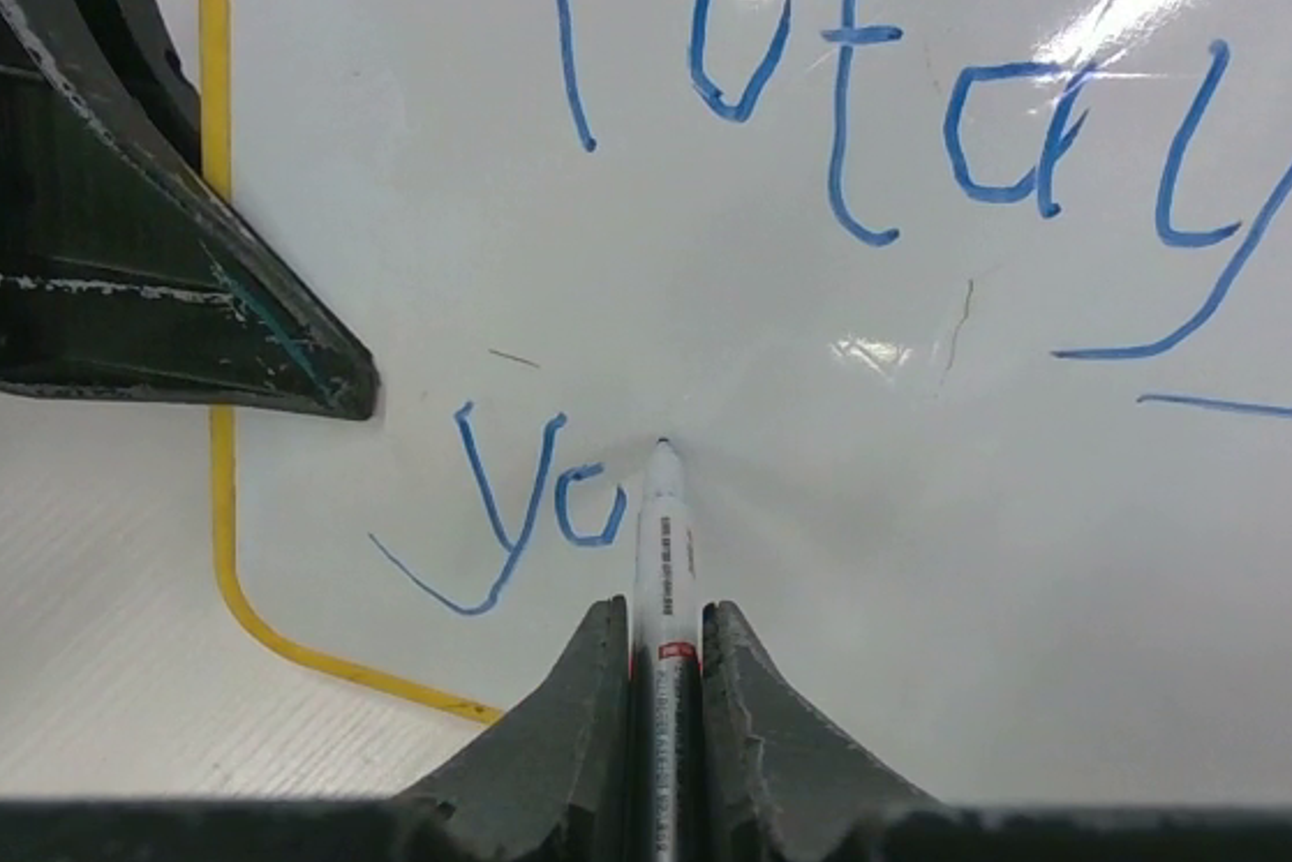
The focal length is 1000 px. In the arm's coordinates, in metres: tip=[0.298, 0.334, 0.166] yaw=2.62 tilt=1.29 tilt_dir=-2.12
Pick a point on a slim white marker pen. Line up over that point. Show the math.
Slim white marker pen: pixel (662, 539)
Spot straight below the gripper: (668, 620)
Gap right in the picture ≈ 0.000 m
Gap up in the picture ≈ 0.020 m
Picture right, in the arm's axes = (cos(yaw), sin(yaw)) = (cos(2.62), sin(2.62)) = (-0.867, 0.498)
Picture up, in the arm's axes = (-sin(yaw), cos(yaw)) = (-0.498, -0.867)
Move = gap right * picture right + gap up * picture up = 0.000 * (-0.867, 0.498) + 0.020 * (-0.498, -0.867) = (-0.010, -0.017) m
Target = tip + move = (0.298, 0.334) + (-0.010, -0.017) = (0.288, 0.317) m
Length of the move = sqrt((-0.010)^2 + (-0.017)^2) = 0.01972 m
Lined up before moving (within 0.02 m)? 0.01972 < 0.02, so yes
